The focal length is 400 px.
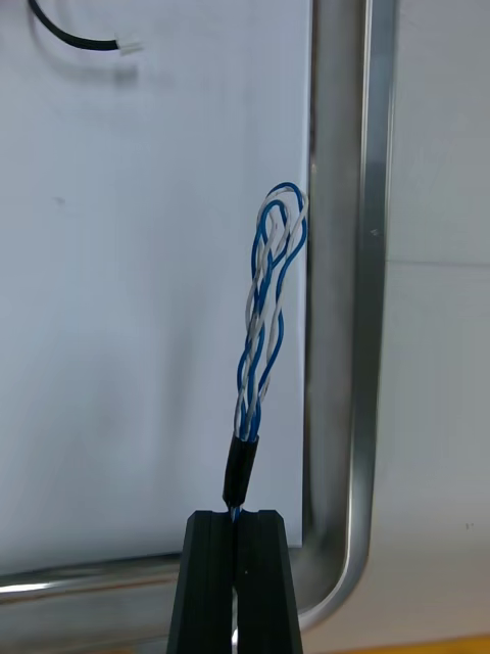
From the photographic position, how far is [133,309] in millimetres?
164

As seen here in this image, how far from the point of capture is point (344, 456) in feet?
0.55

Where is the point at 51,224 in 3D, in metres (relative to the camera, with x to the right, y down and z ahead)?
(-0.070, -0.039, 0.152)

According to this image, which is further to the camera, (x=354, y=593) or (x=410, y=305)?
(x=354, y=593)

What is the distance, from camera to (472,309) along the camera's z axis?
0.631ft

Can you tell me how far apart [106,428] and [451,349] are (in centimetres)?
16.5

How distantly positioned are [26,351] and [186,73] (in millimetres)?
124

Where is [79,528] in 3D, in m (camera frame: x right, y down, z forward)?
(-0.070, 0.090, 0.178)

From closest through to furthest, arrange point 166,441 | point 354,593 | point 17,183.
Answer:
point 17,183, point 166,441, point 354,593

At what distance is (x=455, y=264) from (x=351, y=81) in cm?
9.5

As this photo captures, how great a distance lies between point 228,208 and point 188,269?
0.03m

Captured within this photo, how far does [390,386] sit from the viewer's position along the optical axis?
0.19 m

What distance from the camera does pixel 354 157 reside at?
0.14 metres

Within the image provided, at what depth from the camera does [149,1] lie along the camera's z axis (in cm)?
14.4

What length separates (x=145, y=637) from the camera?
6.39 inches

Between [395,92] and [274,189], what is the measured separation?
67 millimetres

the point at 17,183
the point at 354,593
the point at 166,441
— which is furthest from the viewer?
the point at 354,593

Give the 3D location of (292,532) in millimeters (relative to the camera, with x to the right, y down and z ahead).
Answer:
(27, 99, 192)

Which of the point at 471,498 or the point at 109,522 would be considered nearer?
the point at 109,522

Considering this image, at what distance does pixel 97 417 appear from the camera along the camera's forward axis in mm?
170

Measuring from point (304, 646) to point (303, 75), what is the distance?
10.88 inches

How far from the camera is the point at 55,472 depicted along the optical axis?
17.1cm
